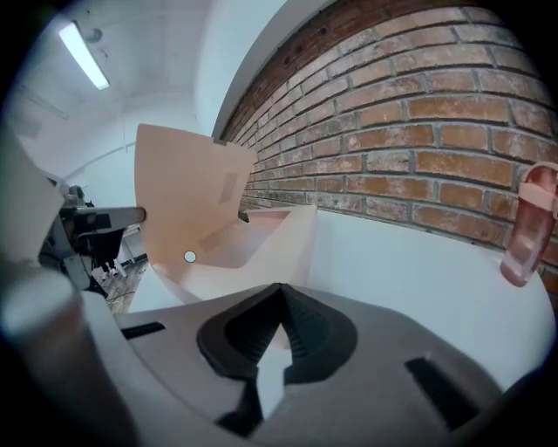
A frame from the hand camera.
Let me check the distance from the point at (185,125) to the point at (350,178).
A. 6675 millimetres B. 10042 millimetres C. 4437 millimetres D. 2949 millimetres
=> D
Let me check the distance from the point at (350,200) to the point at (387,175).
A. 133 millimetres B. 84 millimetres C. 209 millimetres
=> A
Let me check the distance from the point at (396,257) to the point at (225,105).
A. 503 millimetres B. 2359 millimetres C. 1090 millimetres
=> C
